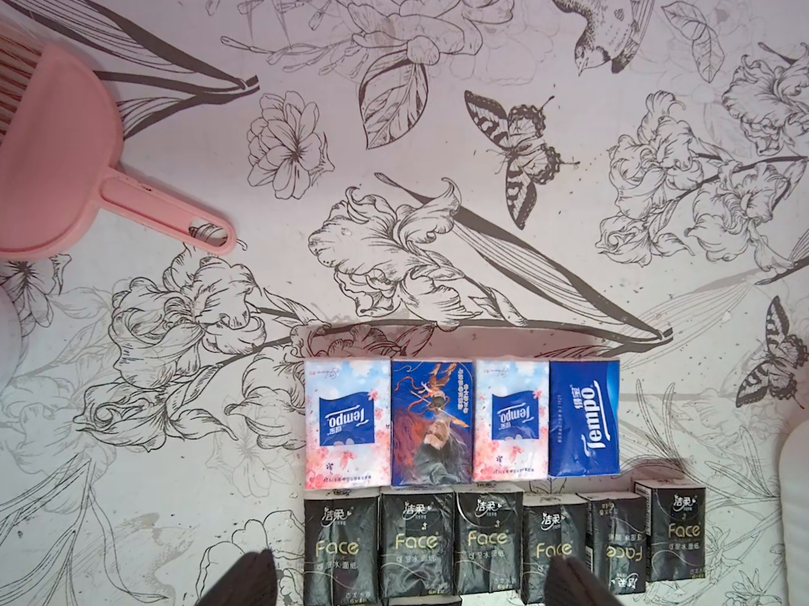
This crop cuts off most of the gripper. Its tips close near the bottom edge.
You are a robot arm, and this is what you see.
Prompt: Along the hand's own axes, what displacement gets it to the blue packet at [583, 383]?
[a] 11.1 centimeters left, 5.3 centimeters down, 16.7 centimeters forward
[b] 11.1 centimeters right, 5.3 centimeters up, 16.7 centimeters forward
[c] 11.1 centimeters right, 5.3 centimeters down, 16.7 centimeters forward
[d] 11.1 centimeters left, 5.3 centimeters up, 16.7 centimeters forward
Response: c

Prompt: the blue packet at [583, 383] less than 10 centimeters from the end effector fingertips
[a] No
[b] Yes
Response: a

